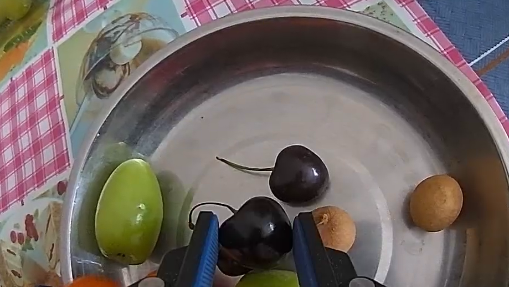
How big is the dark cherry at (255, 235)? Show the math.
Real size ≈ 2.4 cm
Edge pixels: (234, 213), (279, 260)
Size in pixels = sqrt((279 - 234)^2 + (260 - 213)^2) = 65 px
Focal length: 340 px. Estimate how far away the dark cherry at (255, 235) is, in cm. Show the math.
Depth = focal length * real size / size in pixels = 340 * 2.4 / 65 = 12.6 cm
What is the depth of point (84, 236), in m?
0.173
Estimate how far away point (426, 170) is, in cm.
15.7
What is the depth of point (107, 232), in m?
0.161
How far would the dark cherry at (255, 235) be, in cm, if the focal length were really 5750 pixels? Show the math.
Depth = focal length * real size / size in pixels = 5750 * 2.4 / 65 = 212.3 cm
